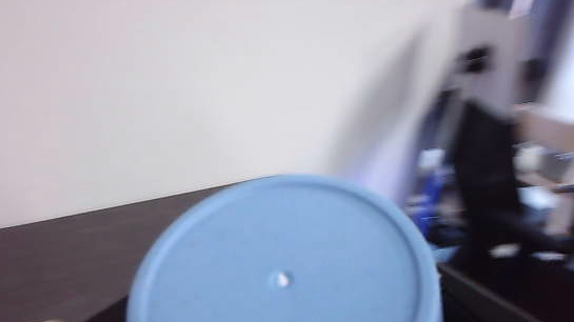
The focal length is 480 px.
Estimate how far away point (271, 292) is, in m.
0.09
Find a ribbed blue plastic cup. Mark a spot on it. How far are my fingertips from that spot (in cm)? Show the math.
Where the fingertips would meet: at (302, 279), depth: about 13.3 cm
Ribbed blue plastic cup: at (284, 316), depth: about 8.4 cm
Forward = object depth - fingertip depth = 8.4 - 13.3 = -4.9 cm
Right of the fingertips: about -0.3 cm
Down from the fingertips: about -0.4 cm
Total distance = sqrt(forward^2 + right^2 + down^2) = sqrt((-4.9)^2 + (-0.3)^2 + (-0.4)^2) = 4.9 cm
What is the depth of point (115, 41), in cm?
66.0
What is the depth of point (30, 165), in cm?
66.0
